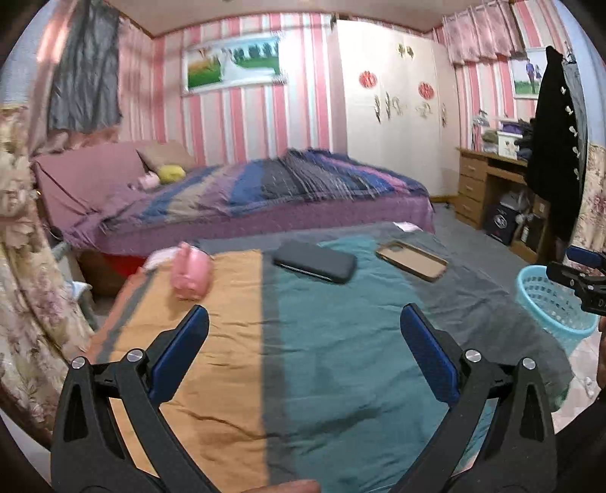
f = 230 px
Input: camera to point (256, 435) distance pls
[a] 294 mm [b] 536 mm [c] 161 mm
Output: [c] 161 mm
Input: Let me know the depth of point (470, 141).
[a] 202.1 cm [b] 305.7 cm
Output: [a] 202.1 cm
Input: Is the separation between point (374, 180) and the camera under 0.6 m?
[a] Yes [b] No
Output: [b] No
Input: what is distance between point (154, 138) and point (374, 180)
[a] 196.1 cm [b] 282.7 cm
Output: [b] 282.7 cm
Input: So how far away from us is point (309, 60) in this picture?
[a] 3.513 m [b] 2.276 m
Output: [b] 2.276 m
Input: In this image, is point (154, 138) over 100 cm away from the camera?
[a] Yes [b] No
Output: [a] Yes
